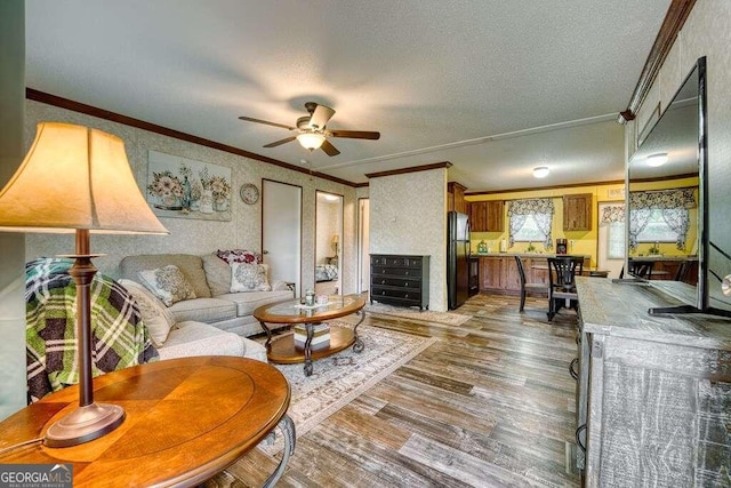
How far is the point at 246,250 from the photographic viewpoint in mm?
4336

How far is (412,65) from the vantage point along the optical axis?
2250 millimetres

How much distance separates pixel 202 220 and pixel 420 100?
3.08 metres

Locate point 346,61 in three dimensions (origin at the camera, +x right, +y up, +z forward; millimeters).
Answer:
(-139, 1348, 2197)

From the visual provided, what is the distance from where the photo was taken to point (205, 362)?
108cm

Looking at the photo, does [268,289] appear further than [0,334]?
Yes

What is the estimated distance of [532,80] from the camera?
245 centimetres

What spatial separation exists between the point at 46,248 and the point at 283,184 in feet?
9.63

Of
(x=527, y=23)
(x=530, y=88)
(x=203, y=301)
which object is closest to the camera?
(x=527, y=23)

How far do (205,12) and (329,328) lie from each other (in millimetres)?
2666

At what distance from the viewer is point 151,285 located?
2996mm

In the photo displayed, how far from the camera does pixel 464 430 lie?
178cm

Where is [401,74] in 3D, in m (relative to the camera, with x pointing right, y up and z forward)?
(0.29, 1.35, 2.38)

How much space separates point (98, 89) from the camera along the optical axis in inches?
105

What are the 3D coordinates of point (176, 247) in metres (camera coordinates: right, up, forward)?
(-2.33, -0.04, 3.67)

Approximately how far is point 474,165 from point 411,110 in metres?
2.39

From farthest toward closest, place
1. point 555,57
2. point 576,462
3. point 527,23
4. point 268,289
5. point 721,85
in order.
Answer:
point 268,289 > point 555,57 > point 527,23 > point 576,462 > point 721,85

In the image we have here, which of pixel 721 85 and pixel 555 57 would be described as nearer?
pixel 721 85

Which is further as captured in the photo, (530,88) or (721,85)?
(530,88)

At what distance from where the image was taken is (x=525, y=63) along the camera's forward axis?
2211 mm

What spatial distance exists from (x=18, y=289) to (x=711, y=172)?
2.35 meters

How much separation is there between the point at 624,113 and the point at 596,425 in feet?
10.4

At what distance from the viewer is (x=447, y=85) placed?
2.52 metres
